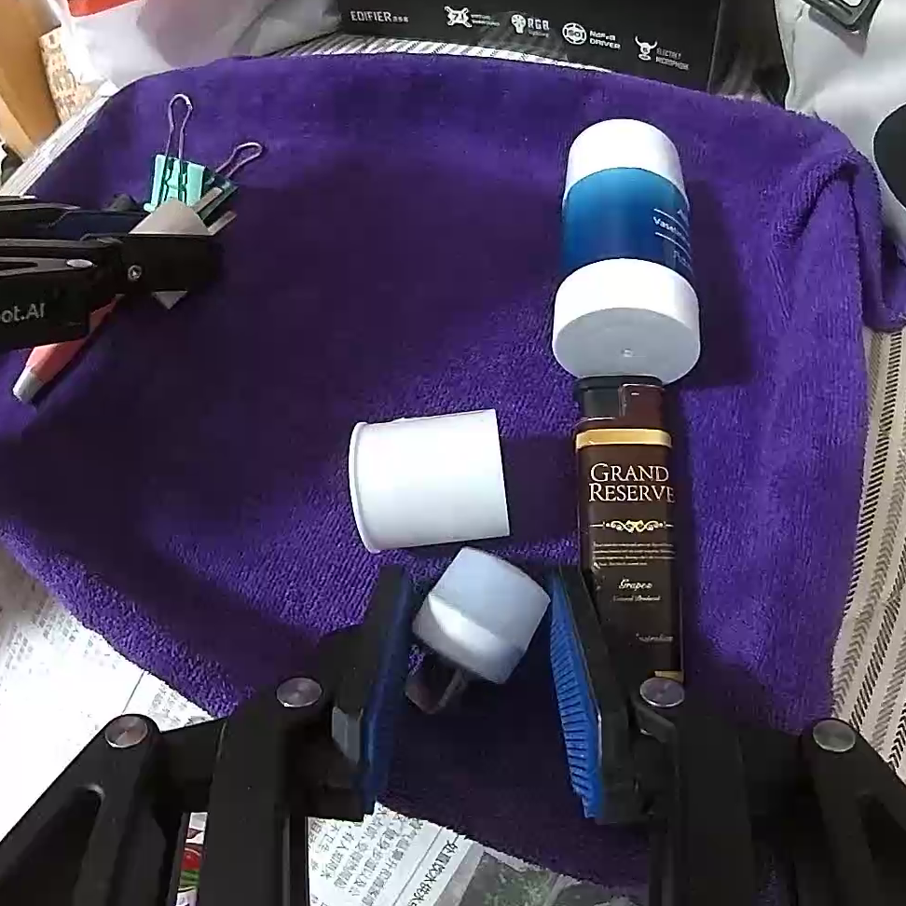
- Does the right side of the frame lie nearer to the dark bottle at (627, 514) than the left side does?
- yes
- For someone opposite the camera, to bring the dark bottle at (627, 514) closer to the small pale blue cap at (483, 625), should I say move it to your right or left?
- right
